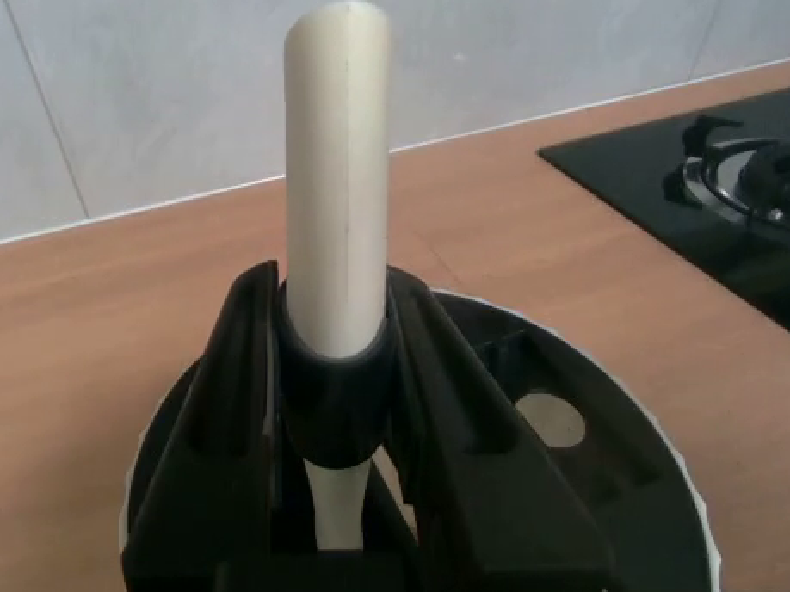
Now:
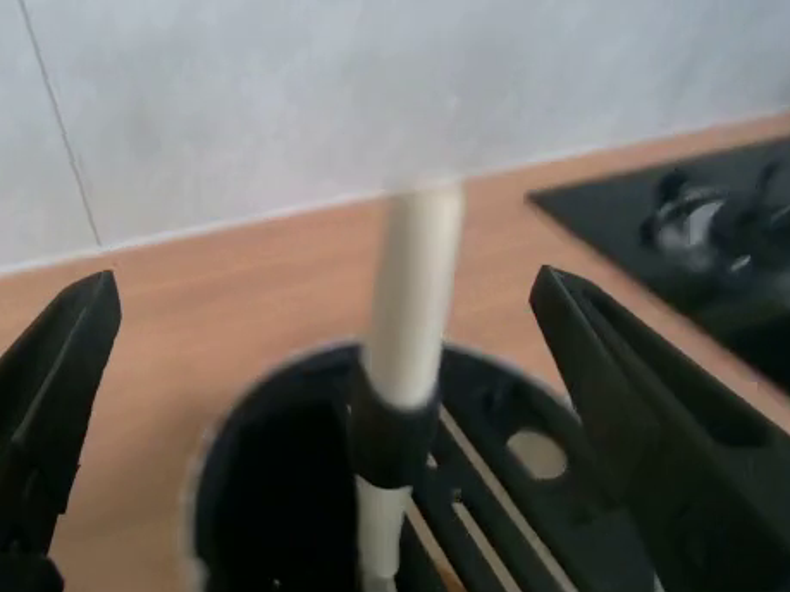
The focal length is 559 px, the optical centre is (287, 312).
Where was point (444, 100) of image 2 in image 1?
[448, 52]
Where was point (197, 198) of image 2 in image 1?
[188, 165]
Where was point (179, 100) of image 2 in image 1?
[163, 59]
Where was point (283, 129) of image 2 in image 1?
[275, 88]
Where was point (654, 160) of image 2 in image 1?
[676, 112]
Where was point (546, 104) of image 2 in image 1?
[558, 53]
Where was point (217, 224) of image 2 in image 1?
[211, 192]
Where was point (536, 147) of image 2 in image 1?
[547, 101]
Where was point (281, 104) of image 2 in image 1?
[272, 60]
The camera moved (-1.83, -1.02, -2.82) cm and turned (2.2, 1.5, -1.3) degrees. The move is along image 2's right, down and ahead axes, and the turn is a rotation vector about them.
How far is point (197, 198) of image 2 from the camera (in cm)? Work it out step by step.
Same point in image 1: (188, 165)
Lens distortion: small
Without the rotation = (188, 165) rotated by (-2.2, -1.5, 1.3) degrees = (177, 185)
Disparity in x = 177 - 197 = -20 px
Pixels from centre = 177 - 287 = -110 px
Depth = (focal length × move right - pixels from centre × move ahead) / disparity = (559 × (-1.83) - (-110) × (-2.82)) / (-20) = (-1022.97 - 310.2) / (-20) = -1333.17 / (-20) = 66.7 cm
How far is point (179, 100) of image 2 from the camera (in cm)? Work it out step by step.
Same point in image 1: (163, 59)
Lens distortion: small
Without the rotation = (163, 59) rotated by (-2.2, -1.5, 1.3) degrees = (155, 80)
Disparity in x = 155 - 179 = -24 px
Pixels from centre = 155 - 287 = -132 px
Depth = (focal length × move right - pixels from centre × move ahead) / disparity = (559 × (-1.83) - (-132) × (-2.82)) / (-24) = (-1022.97 - 372.24) / (-24) = -1395.21 / (-24) = 58.1 cm
